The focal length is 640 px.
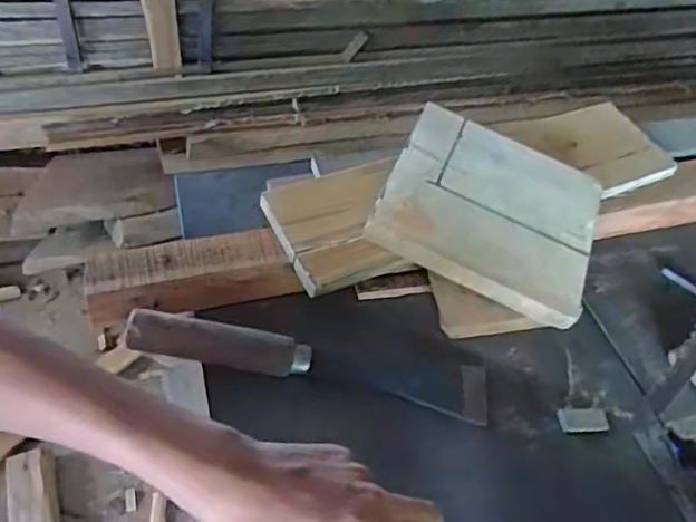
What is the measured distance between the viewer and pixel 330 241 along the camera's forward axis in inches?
20.39

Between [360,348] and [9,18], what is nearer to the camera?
[360,348]

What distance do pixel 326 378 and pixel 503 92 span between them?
1277mm

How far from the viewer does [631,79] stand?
1.570 meters

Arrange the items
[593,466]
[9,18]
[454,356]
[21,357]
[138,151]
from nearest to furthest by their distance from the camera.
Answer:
[21,357]
[593,466]
[454,356]
[9,18]
[138,151]

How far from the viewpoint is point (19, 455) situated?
3.753 ft

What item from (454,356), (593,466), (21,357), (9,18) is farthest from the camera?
(9,18)

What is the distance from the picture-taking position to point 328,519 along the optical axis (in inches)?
11.69

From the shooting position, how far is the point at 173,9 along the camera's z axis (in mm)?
1437

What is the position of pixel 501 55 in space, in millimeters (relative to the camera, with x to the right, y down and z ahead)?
(366, -491, 1528)

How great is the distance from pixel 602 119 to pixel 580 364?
268 mm

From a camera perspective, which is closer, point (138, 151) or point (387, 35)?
point (387, 35)

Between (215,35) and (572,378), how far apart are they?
124.6 centimetres

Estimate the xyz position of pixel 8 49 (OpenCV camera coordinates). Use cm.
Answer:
(-75.6, -47.0, 142.6)

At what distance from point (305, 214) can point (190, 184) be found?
17.0cm

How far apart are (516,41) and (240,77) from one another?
2.153ft

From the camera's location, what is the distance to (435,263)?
0.506 metres

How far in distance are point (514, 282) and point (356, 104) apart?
42.24 inches

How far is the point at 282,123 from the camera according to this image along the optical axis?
1.456m

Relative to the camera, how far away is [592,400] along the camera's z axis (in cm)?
48.1

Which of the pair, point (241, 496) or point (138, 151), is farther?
point (138, 151)

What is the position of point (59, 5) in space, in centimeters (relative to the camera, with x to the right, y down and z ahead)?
(-63.9, -56.7, 142.0)

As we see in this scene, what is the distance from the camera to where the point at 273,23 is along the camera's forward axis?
4.859ft
